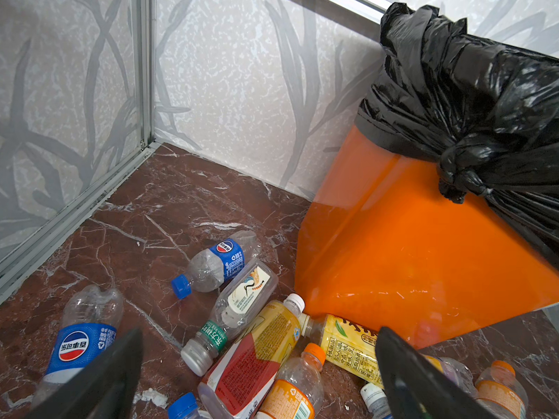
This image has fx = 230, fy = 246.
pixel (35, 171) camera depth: 34.3 cm
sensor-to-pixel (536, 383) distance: 52.7 cm
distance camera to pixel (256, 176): 63.8 cm
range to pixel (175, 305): 34.6 cm
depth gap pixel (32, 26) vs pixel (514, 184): 10.9 cm
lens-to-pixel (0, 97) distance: 26.5 cm
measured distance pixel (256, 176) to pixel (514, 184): 52.4 cm
